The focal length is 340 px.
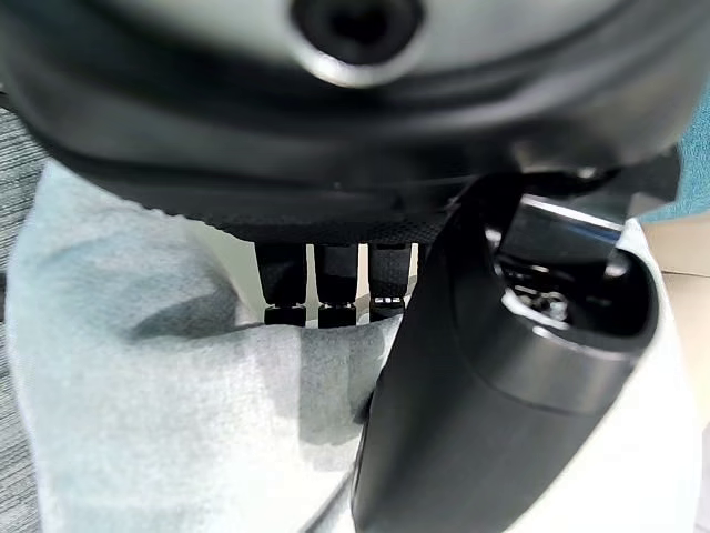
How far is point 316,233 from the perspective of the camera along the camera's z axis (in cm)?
9.0

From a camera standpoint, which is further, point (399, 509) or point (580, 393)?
point (399, 509)

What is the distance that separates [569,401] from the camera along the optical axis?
0.060m

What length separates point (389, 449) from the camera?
8.8cm

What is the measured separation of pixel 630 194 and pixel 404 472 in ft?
0.257

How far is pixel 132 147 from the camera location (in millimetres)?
52

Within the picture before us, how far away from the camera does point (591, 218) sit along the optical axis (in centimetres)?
6.3

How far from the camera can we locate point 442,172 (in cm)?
5.6

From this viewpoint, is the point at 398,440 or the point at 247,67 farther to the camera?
the point at 398,440

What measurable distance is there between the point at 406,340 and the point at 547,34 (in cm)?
6.4

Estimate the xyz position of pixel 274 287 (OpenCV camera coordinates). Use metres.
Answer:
(-0.034, 0.003, 0.117)

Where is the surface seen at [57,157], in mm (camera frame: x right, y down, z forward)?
(-51, -20, 54)

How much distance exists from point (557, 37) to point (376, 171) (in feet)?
0.095

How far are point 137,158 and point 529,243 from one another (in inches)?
2.79

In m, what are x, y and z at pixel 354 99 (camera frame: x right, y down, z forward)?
(-0.002, -0.025, 0.046)

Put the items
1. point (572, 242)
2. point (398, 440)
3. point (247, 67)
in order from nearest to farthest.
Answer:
point (247, 67) → point (572, 242) → point (398, 440)

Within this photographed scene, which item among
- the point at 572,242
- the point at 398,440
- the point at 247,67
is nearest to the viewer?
the point at 247,67

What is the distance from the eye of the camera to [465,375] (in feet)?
0.221

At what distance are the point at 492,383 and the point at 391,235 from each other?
0.047 metres

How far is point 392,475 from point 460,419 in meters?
0.031

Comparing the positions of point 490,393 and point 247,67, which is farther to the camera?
point 490,393

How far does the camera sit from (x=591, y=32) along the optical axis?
40 millimetres

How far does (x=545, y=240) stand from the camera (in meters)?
0.065
